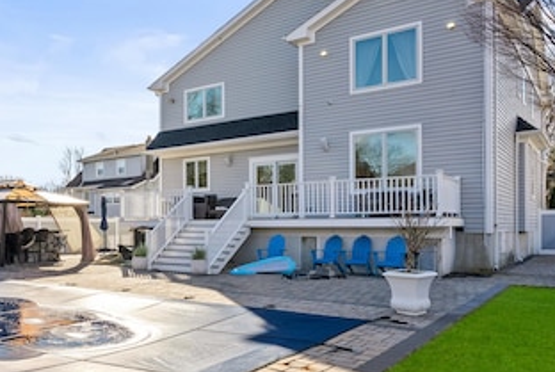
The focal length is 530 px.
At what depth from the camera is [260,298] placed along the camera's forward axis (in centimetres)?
938

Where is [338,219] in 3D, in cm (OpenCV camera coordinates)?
(139, 85, 1344)

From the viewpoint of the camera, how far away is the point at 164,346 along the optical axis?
5.61 metres

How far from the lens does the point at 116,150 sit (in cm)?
3624

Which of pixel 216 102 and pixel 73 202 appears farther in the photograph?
pixel 216 102

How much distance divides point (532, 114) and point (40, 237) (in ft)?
53.2

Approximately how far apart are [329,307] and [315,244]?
5.64 meters

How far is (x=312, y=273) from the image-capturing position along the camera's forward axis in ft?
41.5

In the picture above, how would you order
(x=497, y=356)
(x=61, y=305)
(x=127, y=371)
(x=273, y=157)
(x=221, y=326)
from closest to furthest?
(x=127, y=371) → (x=497, y=356) → (x=221, y=326) → (x=61, y=305) → (x=273, y=157)

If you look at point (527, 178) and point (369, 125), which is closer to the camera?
point (369, 125)

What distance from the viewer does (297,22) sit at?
17469 mm

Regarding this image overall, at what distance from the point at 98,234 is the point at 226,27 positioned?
984 centimetres

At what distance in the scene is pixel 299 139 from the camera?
1581cm

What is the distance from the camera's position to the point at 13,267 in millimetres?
14515

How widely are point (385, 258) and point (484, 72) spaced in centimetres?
492

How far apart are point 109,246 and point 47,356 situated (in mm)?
16679

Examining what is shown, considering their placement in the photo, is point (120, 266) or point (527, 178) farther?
point (527, 178)

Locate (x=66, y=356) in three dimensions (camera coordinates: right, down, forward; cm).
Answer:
(-213, 174, 498)

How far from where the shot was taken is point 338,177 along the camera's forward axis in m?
15.1

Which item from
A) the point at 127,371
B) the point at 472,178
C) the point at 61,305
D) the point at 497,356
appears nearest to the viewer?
the point at 127,371

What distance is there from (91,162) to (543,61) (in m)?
33.2

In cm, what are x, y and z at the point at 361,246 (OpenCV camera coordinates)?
(191, 148, 1326)

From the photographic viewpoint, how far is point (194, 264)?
13.0 m
